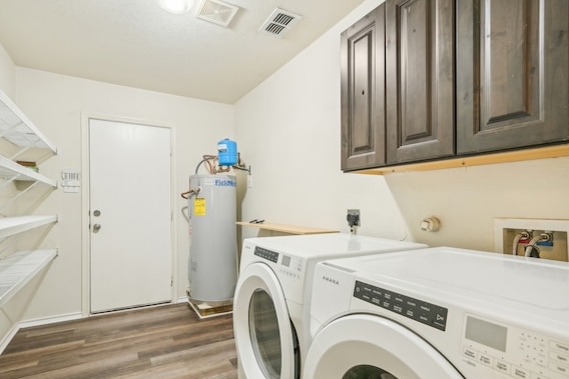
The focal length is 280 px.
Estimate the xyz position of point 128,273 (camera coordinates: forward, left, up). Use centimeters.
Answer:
(302, 171, -92)

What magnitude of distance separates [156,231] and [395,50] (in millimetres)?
2961

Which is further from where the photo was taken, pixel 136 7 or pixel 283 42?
pixel 283 42

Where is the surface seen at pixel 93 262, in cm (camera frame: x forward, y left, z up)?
(286, 200, -77)

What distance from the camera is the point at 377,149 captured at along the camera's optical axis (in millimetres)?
1331

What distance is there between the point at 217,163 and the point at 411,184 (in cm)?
242

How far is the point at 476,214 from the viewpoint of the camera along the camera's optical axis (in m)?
1.30

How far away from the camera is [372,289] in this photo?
0.73m

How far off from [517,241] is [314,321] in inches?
35.7

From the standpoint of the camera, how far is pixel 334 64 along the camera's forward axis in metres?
2.10

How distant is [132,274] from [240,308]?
219 cm

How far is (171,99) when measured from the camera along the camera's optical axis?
10.9 feet

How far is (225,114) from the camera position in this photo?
12.1 ft

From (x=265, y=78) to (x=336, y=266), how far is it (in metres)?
2.55

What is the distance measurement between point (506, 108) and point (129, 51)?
263 centimetres

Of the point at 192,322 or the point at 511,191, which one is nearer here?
the point at 511,191

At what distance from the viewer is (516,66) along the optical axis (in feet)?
2.87

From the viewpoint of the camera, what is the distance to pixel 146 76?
9.25 ft

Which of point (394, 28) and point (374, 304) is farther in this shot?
point (394, 28)

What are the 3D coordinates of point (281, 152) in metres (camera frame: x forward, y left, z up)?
(2.73, 0.03, 0.36)

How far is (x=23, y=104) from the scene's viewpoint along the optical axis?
2.59 m

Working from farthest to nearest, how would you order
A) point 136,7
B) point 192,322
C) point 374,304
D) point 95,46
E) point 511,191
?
point 192,322
point 95,46
point 136,7
point 511,191
point 374,304

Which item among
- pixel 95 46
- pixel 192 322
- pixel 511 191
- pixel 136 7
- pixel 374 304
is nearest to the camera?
pixel 374 304
